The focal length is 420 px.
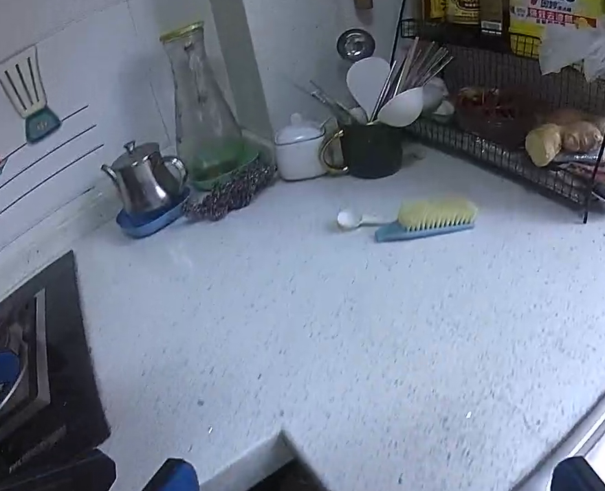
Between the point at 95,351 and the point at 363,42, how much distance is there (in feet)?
1.718

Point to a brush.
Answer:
(429, 219)

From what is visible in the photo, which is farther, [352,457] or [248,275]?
[248,275]

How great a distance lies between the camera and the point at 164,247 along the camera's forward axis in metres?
0.514

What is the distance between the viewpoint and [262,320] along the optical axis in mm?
361

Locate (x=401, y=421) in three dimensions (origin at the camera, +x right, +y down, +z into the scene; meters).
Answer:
(0.064, 0.116, 0.246)

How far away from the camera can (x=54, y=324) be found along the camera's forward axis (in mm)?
435

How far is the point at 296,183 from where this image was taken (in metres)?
0.574

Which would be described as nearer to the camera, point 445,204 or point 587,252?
point 587,252

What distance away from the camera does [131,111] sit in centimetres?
60.5

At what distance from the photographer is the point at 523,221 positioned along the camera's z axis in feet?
1.328

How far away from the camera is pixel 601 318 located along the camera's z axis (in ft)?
0.894

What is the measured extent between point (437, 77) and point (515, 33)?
192mm

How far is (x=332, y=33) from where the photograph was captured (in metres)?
0.555

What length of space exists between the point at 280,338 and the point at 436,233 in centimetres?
19.5

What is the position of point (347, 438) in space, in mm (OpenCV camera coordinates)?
(27, 125, 246)

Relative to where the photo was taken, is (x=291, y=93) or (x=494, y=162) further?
(x=291, y=93)

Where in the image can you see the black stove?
(23, 393)

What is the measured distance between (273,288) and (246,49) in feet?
1.203

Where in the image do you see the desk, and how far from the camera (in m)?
[374, 365], 0.292 m

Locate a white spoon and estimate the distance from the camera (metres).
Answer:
(357, 221), 0.451 metres

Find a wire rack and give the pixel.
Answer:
(489,148)
